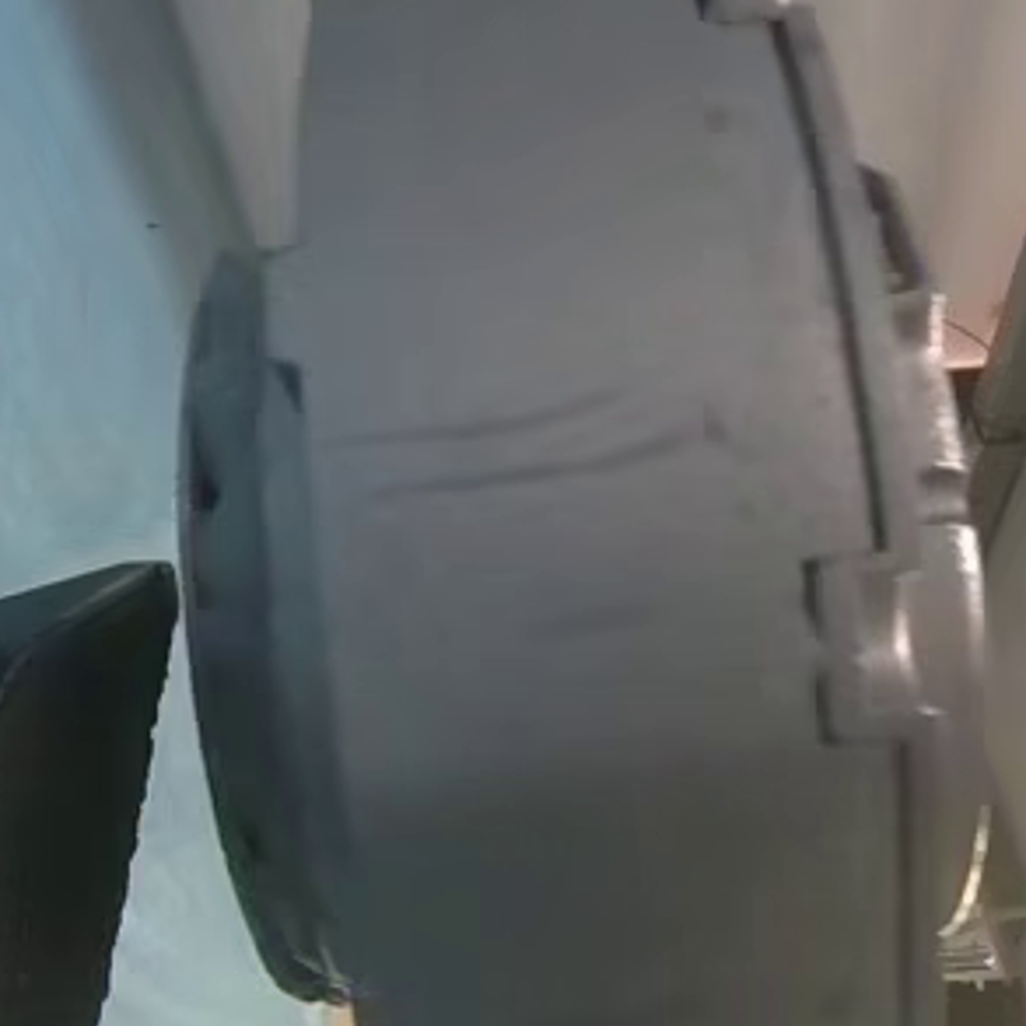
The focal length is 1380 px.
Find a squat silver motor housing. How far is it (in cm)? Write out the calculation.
Position in the image: (586, 555)
Opposite edges: (190, 630), (976, 581)
Span in pixels = sqrt((976 - 190)^2 + (630 - 581)^2) = 788 px
Actual span: about 4.5 cm
Depth = focal length * actual span / span in pixels = 1380 * 4.5 / 788 = 7.9 cm
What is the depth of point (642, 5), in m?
0.090
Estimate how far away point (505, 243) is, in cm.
8.0
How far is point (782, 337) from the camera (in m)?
0.076
